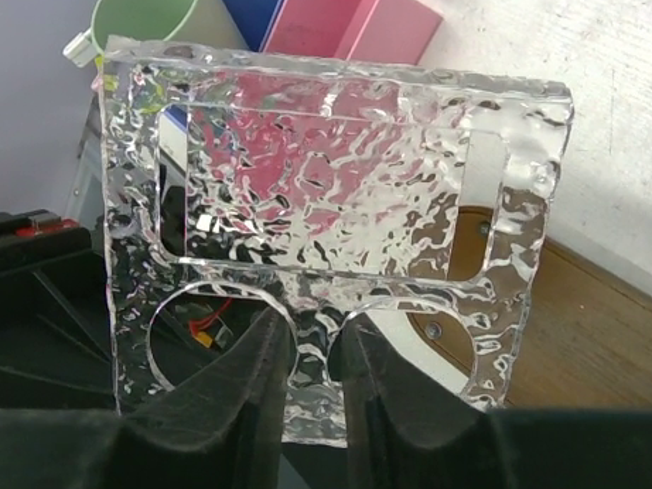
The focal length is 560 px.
- distance from camera to the spot at pixel column 245, row 225 in inches? Number only.
= 5.1
- How far away from the viewer does the spot at pixel column 413, row 106 sit in inches? Number only.
= 4.7
- What distance separates the spot at pixel column 352, row 143 from the spot at pixel column 307, row 99 in inches? Number only.
= 0.5
